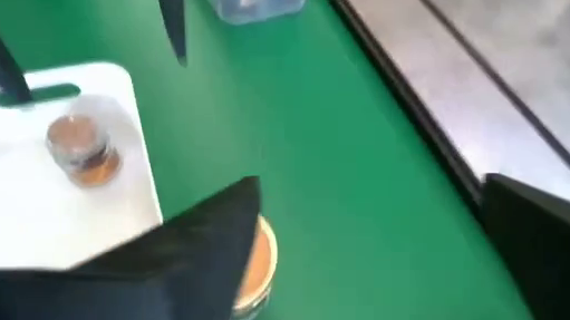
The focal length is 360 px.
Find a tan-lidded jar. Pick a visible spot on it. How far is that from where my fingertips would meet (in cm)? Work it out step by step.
Where the fingertips would meet: at (371, 191), depth ≈ 10.9 cm
Tan-lidded jar: at (86, 157), depth ≈ 28.3 cm
Ahead = object depth - fingertip depth = 28.3 - 10.9 = 17.4 cm
Right of the fingertips ≈ -20.8 cm
Down from the fingertips ≈ 0.4 cm
Distance = √(ahead² + right² + down²) = √(17.4² + (-20.8)² + 0.4²) = 27.1 cm
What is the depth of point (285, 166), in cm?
36.7
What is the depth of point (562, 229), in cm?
7.3
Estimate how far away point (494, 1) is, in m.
2.258
